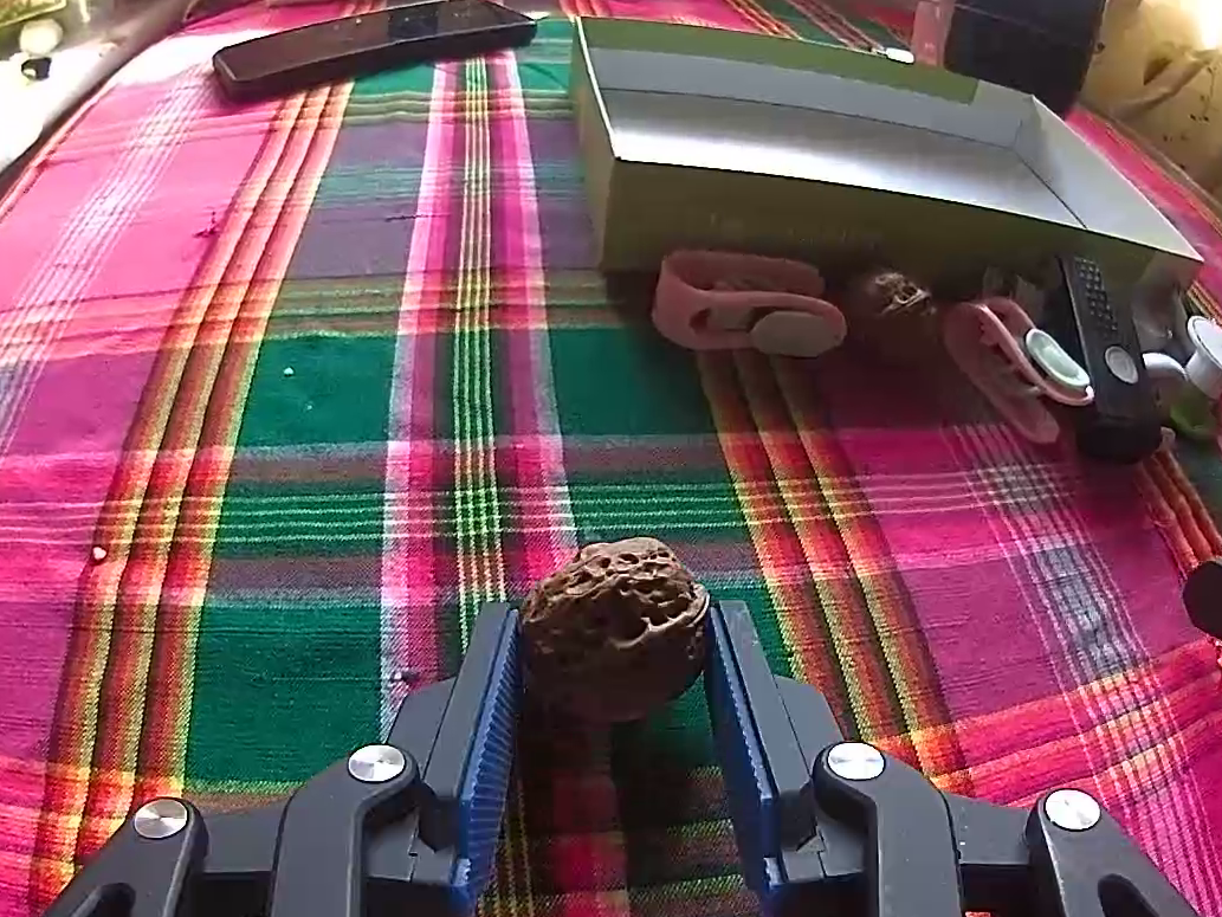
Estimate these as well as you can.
1. quick one: in the image, would the phone go down or up to get to the brown walnut?
down
2. Robot gripper fingers open to 4.4 centimeters: is the brown walnut too wide to fit between them? Yes or no?
no
3. If someone dragged the phone to the brown walnut, would that drag bring the object closer to the camera or farther from it?
closer
4. Horizontal direction for moving the phone to the brown walnut? (left/right)
right
